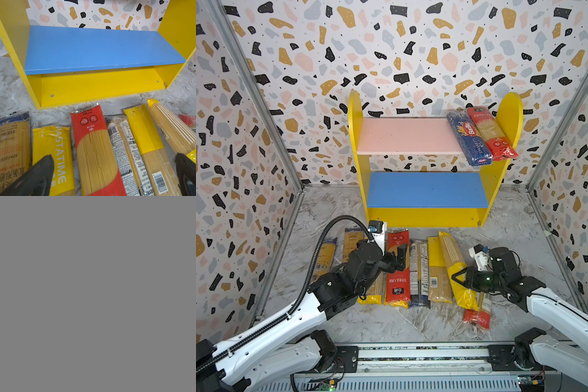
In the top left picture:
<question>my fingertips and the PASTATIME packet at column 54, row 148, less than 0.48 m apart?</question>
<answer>Yes.</answer>
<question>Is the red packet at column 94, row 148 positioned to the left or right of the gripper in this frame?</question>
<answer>left</answer>
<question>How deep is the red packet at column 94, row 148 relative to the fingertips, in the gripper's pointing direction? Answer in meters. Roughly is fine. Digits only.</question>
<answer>0.14</answer>
